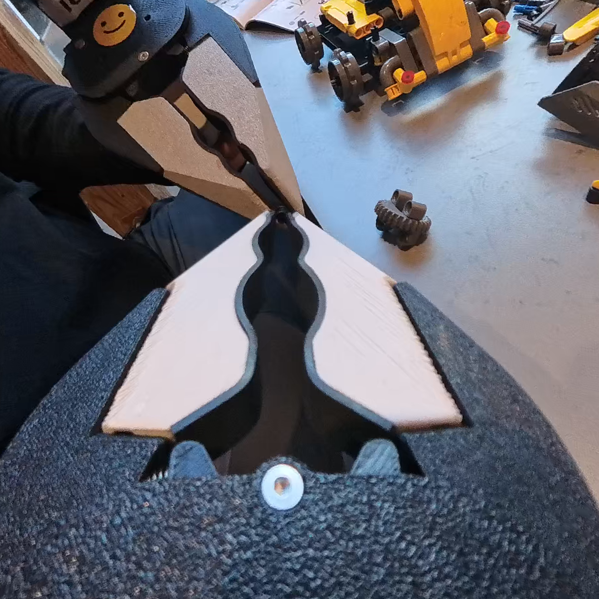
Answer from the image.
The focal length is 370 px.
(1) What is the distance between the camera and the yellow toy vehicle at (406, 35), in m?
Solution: Roughly 0.220 metres.
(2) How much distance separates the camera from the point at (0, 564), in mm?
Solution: Depth: 51 millimetres.
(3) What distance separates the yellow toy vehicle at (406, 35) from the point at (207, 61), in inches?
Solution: They're about 5.5 inches apart.
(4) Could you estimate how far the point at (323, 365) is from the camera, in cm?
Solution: Looks like 7.7 centimetres.
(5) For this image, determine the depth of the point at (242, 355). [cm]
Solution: Depth: 7.8 centimetres.
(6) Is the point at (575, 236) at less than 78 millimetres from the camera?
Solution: No.
